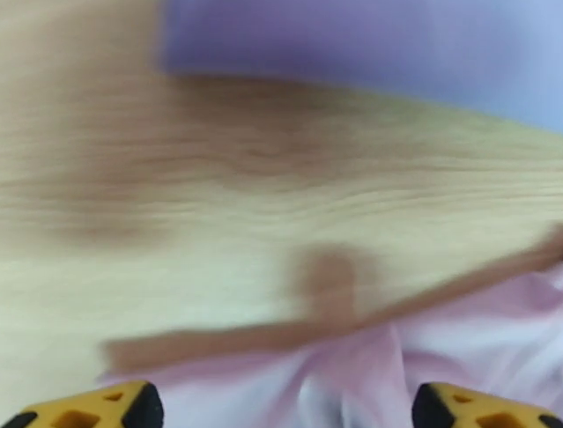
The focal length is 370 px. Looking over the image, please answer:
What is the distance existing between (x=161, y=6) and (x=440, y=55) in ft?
0.313

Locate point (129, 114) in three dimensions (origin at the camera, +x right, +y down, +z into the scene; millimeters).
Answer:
(-52, -34, 116)

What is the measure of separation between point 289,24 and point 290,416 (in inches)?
5.83

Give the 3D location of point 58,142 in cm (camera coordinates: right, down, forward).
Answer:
(-8.1, -2.6, 11.4)

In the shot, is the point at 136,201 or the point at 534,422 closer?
the point at 534,422

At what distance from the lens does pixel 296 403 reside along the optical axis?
14.1 cm

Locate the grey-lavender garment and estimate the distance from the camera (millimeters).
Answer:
(385, 25), 97 millimeters

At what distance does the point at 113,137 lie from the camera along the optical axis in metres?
0.117

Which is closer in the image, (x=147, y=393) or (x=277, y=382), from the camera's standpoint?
(x=147, y=393)

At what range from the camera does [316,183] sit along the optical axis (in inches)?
5.10

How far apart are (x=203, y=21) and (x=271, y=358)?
0.406 feet

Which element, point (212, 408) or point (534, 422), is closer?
point (534, 422)

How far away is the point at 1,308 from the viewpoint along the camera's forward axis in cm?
12.3

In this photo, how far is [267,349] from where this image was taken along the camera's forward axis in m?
0.141

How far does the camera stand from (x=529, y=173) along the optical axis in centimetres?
14.1

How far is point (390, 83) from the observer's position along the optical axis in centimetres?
10.5

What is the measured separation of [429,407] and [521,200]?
0.365ft

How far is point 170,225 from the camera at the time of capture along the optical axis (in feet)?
0.413
